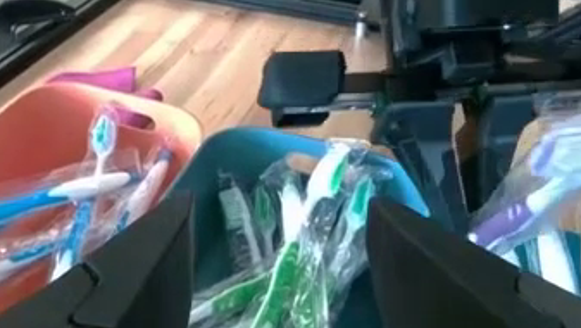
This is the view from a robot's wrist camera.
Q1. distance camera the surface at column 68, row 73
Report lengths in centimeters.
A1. approximately 55.5 cm

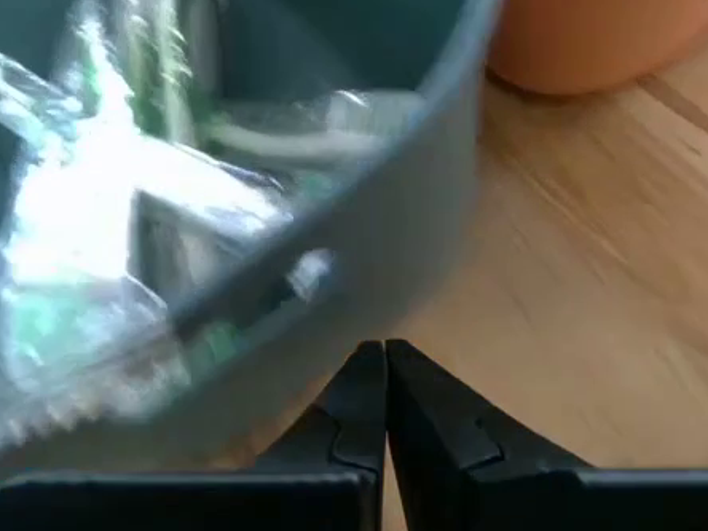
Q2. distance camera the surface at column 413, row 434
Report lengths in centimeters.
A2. approximately 7.9 cm

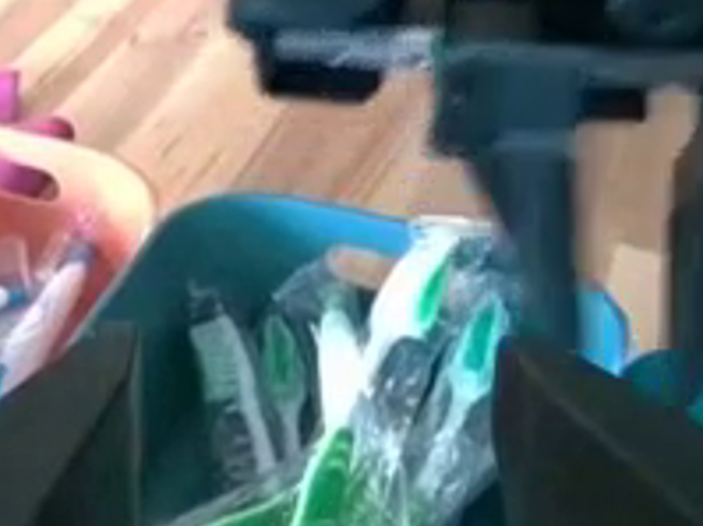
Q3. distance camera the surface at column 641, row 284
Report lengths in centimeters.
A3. approximately 48.4 cm

